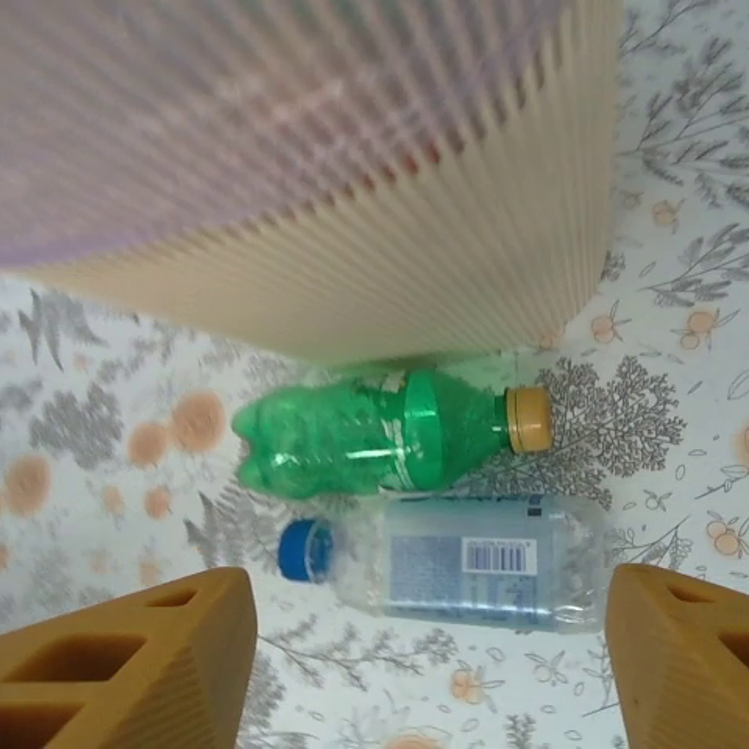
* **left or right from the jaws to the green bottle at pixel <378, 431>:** Left.
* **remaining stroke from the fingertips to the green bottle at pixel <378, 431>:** 177 mm.
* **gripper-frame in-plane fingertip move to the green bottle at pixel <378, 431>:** 24 mm to the left, 79 mm down.
